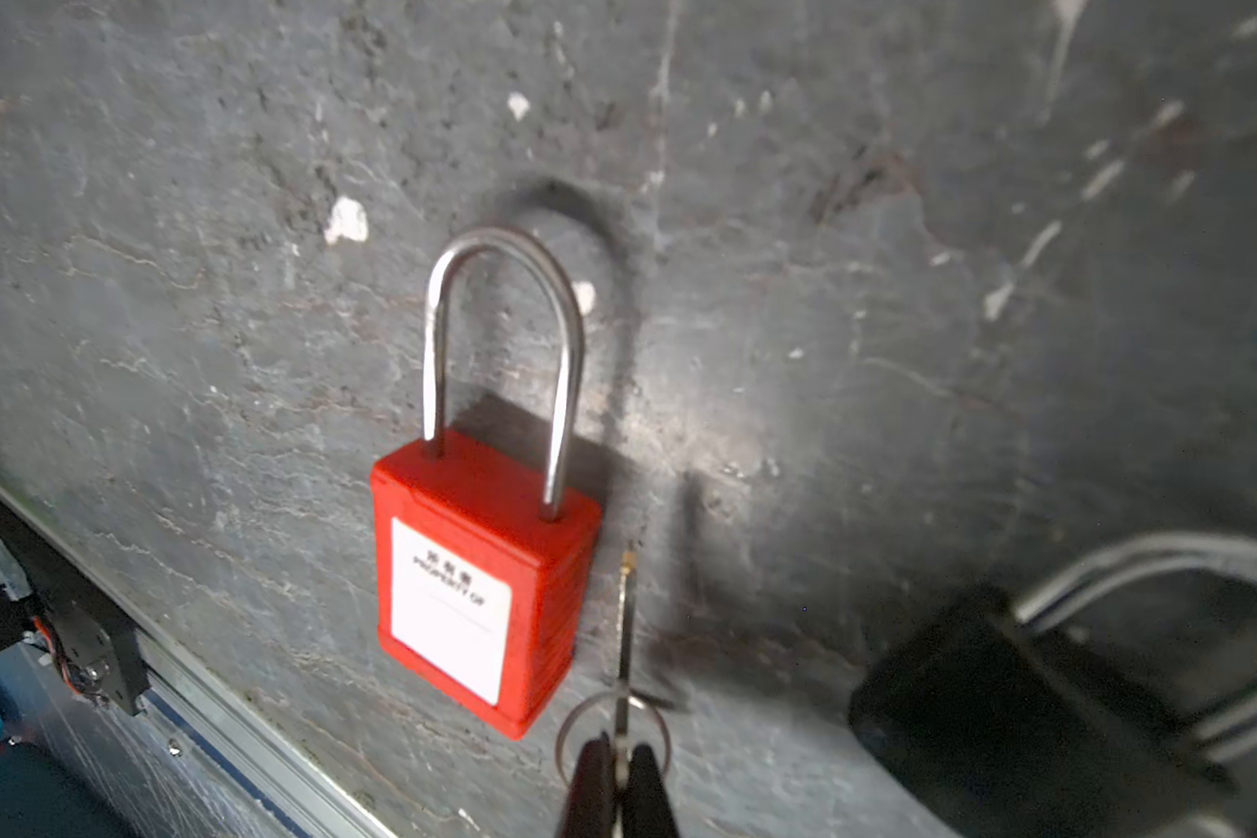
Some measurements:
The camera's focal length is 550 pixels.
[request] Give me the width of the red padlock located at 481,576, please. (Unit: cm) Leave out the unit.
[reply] 3.9
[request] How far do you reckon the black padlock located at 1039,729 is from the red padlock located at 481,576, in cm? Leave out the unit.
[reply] 8.1
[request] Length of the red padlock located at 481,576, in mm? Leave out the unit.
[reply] 84
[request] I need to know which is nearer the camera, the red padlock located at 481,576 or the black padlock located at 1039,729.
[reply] black padlock
